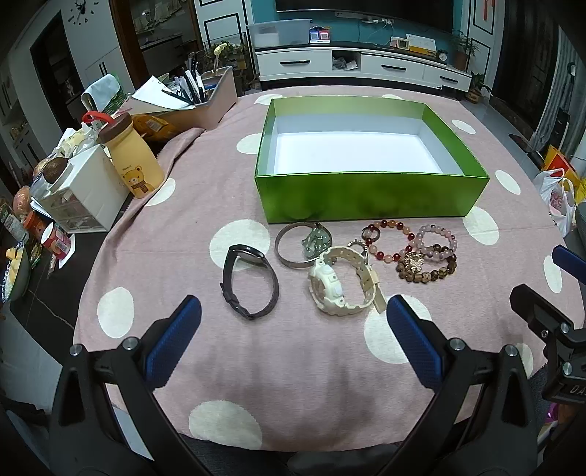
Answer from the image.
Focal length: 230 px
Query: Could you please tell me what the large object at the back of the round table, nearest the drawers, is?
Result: A green box
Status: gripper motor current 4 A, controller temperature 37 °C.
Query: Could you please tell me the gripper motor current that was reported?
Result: The reported gripper motor current is 4 A.
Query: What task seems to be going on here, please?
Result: The robot arms seem to be sorting or packing bracelets and bangles into a box.
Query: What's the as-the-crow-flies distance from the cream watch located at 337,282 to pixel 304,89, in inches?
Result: 20.7
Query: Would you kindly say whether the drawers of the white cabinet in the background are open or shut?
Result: Shut
